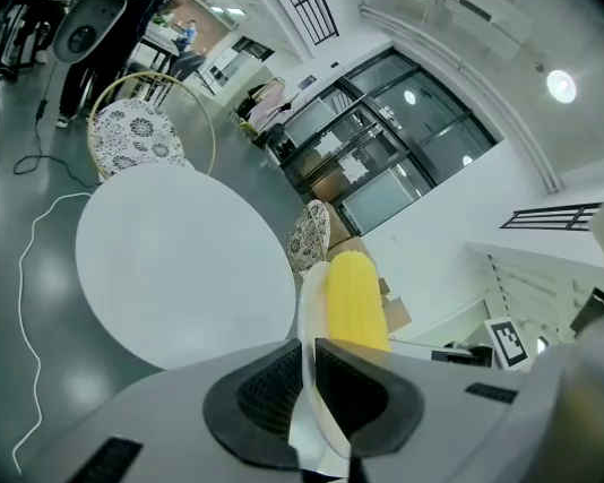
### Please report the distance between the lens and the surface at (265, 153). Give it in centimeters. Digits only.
388.4

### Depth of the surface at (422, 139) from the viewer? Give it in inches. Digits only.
118.5

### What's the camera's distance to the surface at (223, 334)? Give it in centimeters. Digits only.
24.2

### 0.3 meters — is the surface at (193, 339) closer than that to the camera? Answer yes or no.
yes

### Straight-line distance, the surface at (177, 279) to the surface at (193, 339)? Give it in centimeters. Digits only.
10.0

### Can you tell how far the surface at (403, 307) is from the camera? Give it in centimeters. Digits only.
290.7

